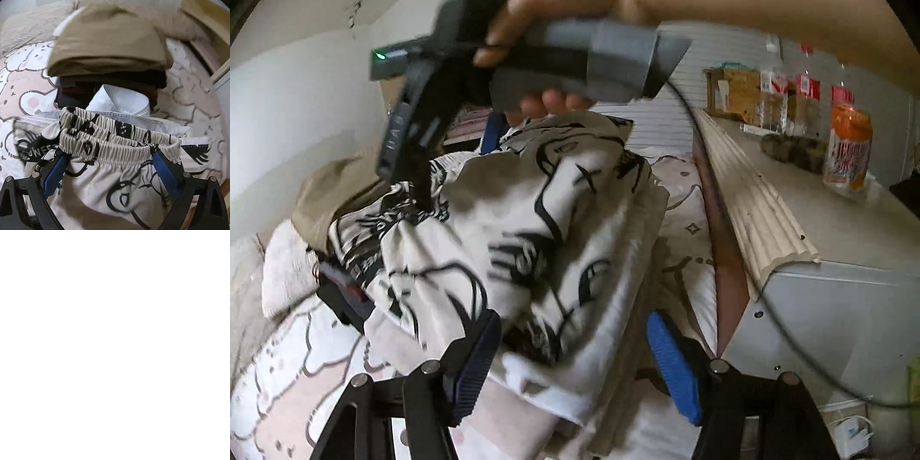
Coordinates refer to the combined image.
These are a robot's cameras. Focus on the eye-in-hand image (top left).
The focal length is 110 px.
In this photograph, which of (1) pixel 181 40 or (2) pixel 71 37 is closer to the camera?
(2) pixel 71 37

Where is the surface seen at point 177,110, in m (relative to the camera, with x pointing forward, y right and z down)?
(0.388, 0.254, -0.022)

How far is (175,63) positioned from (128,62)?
492mm

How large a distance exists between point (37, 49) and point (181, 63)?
918 mm

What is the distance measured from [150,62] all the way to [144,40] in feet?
0.218

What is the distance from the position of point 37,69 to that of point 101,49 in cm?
46.1

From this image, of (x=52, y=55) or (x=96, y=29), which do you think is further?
(x=96, y=29)

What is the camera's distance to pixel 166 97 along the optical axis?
1.302 ft

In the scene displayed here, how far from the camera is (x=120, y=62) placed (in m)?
0.186

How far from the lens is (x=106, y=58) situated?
0.183 meters

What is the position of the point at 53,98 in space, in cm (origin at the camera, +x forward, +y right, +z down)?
(38.1, -24.5, -7.0)

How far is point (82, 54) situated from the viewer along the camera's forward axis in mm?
178

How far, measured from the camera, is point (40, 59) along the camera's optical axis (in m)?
0.458

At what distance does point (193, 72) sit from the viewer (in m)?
0.518

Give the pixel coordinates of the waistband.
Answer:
(119,140)

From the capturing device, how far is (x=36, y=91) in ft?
1.257

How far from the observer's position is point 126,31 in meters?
0.214

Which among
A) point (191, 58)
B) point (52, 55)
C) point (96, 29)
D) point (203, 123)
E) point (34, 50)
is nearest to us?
point (52, 55)
